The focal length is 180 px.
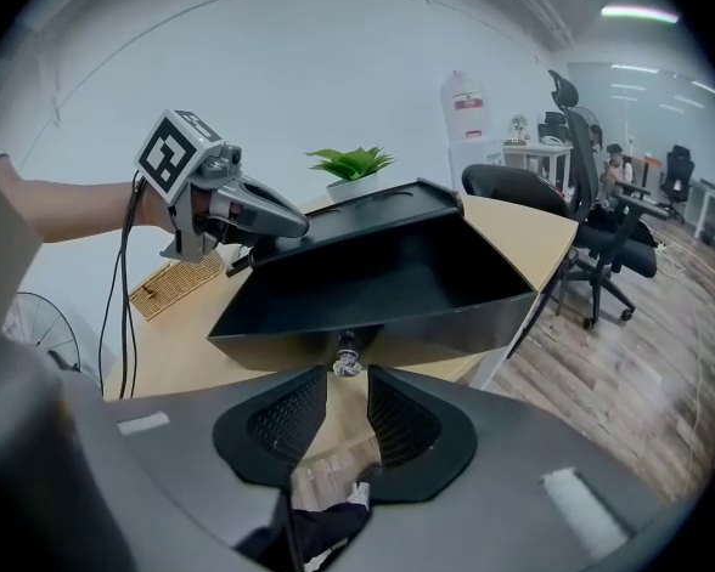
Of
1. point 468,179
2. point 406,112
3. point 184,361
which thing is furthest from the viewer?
point 406,112

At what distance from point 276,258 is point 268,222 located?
0.131 feet

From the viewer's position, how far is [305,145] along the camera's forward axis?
753 millimetres

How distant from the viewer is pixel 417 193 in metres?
0.224

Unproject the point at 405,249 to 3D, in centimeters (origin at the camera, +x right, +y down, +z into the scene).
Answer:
(5.0, -3.8, 18.7)

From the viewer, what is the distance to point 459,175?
1150mm

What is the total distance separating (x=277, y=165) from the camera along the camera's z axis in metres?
0.747

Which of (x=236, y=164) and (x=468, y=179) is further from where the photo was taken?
(x=468, y=179)

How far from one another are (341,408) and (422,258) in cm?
16.4

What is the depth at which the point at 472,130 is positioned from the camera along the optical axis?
0.900 meters

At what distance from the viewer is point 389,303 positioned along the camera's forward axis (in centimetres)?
17.6

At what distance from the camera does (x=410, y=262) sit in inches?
7.80

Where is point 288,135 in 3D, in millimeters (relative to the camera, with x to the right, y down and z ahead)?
(-326, -732, 696)

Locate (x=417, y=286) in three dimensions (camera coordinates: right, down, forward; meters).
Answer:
(0.061, 0.000, 0.182)

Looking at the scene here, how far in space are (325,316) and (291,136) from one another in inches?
37.84

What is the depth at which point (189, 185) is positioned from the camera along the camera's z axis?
0.112 metres

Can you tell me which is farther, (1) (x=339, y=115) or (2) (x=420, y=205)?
(1) (x=339, y=115)

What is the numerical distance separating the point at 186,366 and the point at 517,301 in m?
0.374

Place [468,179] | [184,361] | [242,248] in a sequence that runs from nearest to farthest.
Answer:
[184,361] → [242,248] → [468,179]

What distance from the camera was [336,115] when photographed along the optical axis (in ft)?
2.406

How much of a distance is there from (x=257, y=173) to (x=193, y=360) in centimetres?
87.2

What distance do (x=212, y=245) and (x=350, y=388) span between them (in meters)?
0.212

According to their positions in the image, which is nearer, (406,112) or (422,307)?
(422,307)
